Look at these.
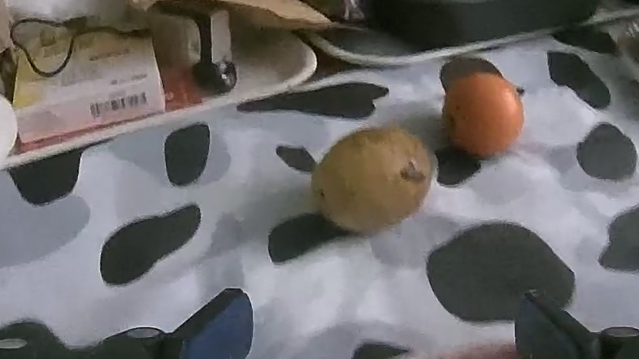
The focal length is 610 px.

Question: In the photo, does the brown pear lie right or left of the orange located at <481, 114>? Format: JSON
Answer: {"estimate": "left"}

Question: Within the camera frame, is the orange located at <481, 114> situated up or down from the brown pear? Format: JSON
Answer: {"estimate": "up"}

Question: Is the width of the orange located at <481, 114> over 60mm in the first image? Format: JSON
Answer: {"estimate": false}

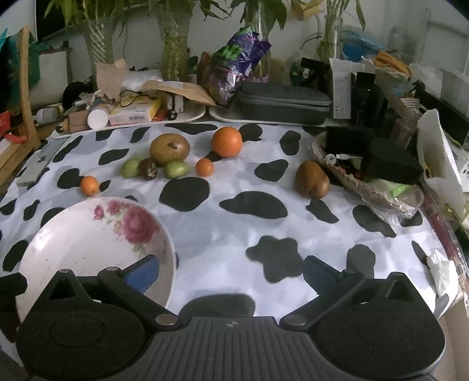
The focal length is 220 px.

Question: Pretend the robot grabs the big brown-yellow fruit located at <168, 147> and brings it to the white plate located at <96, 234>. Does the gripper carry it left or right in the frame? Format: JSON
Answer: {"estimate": "left"}

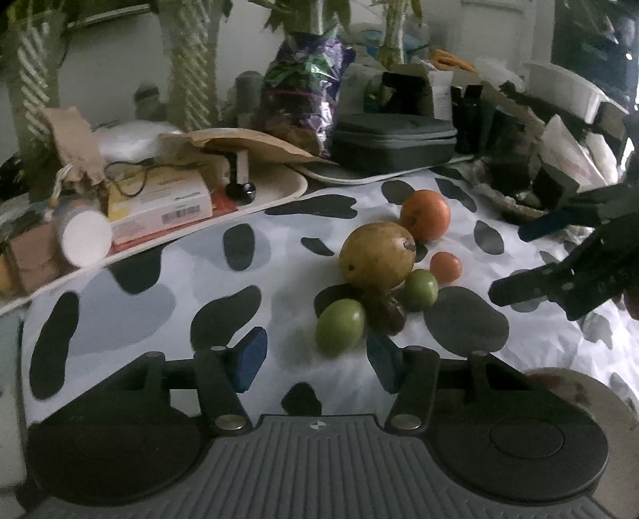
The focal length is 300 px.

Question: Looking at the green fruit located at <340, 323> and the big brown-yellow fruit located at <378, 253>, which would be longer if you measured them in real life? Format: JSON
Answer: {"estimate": "big brown-yellow fruit"}

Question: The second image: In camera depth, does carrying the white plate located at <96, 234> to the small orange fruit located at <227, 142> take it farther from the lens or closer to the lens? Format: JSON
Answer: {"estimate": "farther"}

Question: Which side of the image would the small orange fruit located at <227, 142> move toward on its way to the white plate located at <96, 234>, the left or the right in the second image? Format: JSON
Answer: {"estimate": "left"}

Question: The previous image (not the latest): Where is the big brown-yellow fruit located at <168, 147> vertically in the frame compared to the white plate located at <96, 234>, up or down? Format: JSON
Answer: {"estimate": "up"}

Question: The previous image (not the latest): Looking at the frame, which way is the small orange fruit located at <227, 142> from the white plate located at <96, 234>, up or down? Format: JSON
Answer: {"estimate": "up"}

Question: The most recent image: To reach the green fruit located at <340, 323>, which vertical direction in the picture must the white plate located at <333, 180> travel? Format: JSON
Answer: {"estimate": "down"}

